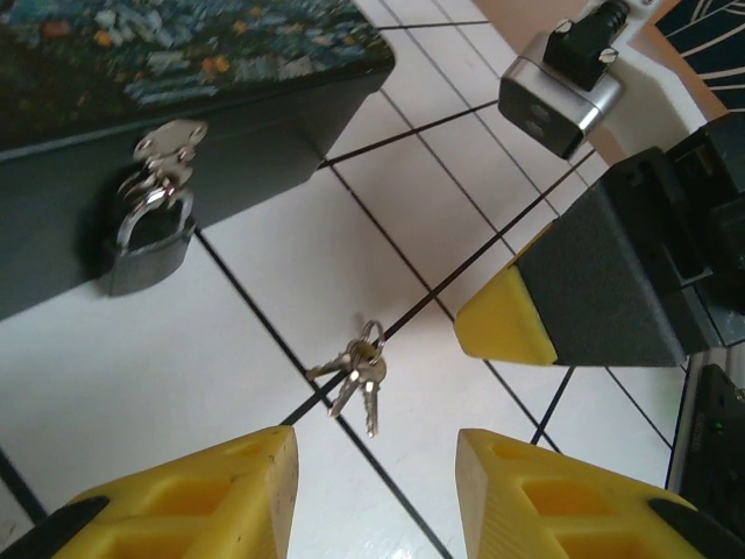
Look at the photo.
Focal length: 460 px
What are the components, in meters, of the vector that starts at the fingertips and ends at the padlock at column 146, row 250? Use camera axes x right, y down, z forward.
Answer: (-0.077, -0.045, 0.061)
